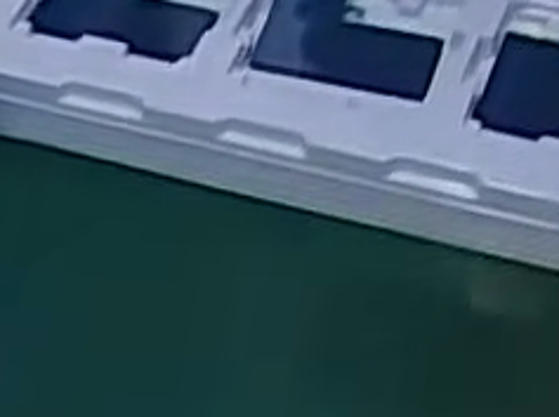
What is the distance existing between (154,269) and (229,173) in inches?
2.28

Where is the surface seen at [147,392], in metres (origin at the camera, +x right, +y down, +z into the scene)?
(-0.058, 0.080, 0.627)

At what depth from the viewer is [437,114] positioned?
0.579 metres

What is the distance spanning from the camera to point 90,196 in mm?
611

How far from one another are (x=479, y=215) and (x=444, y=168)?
0.023 m

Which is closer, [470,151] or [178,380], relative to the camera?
[470,151]

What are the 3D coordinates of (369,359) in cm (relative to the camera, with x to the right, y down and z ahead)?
(3.9, 6.5, 61.7)

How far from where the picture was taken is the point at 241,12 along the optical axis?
2.014 feet

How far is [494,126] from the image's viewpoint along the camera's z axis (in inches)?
22.58

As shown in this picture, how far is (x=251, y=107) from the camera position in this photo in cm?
58.0

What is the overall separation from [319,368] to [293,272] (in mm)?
48

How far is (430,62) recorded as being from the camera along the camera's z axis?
603mm

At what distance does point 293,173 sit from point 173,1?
113mm

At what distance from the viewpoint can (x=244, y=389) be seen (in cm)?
62.2

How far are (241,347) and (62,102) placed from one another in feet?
0.426

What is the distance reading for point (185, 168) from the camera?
23.27 inches

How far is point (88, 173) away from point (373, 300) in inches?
5.21

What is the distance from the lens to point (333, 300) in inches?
23.84

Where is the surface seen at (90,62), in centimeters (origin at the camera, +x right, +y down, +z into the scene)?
(-7.9, -6.1, 59.6)
